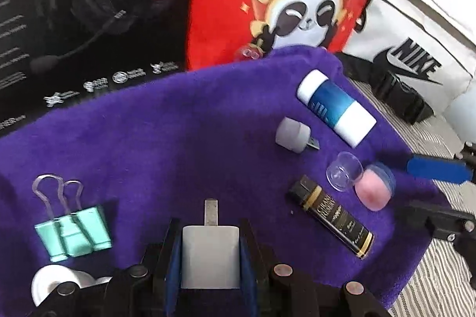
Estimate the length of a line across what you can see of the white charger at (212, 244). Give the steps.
Real size ≈ 2.5 cm
Endpoints: (182, 244), (239, 244)
Size in the image = 239 - 182 = 57 px
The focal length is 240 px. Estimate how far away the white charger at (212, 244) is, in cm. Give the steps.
Distance = focal length * real size / size in the image = 240 * 2.5 / 57 = 10.5 cm
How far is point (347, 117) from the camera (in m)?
0.178
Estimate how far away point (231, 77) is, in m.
0.184
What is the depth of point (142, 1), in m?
0.142
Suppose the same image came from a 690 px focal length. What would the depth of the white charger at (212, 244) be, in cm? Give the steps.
Distance = focal length * real size / size in the image = 690 * 2.5 / 57 = 30.3 cm
